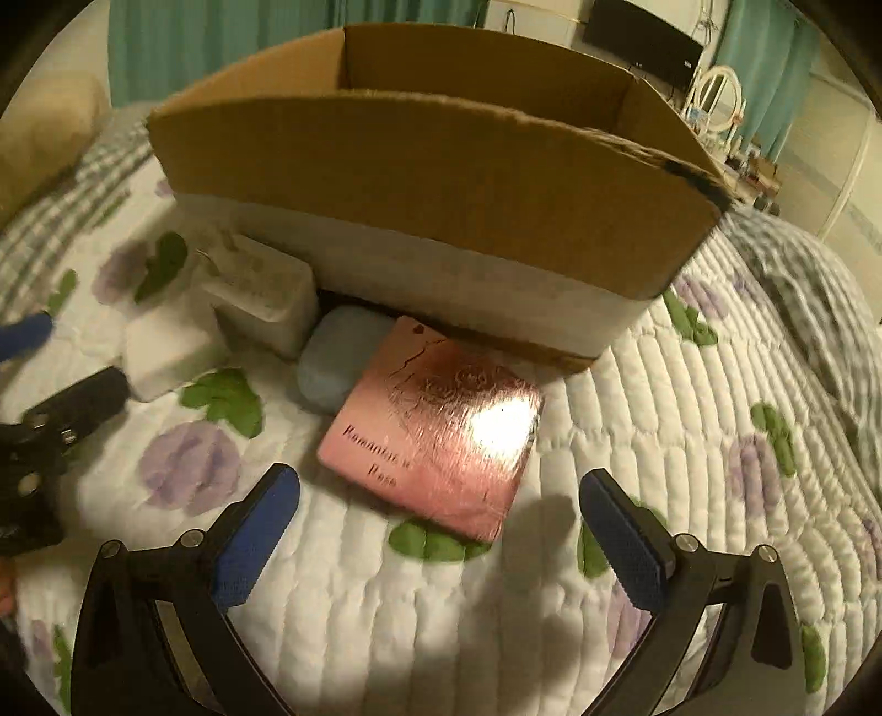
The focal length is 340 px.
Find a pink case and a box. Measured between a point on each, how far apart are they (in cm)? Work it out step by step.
Pink case: at (436, 428), depth ≈ 11.7 cm
Box: at (510, 190), depth ≈ 7.8 cm
Offset in the image plane ≈ 7.0 cm
Depth offset = 11.7 - 7.8 = 3.9 cm
Total distance = √(offset in the image plane² + depth offset²) = √(7.0² + 3.9²) = 8.0 cm
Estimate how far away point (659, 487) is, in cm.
11.9
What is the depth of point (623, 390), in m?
0.144
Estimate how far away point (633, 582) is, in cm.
6.5
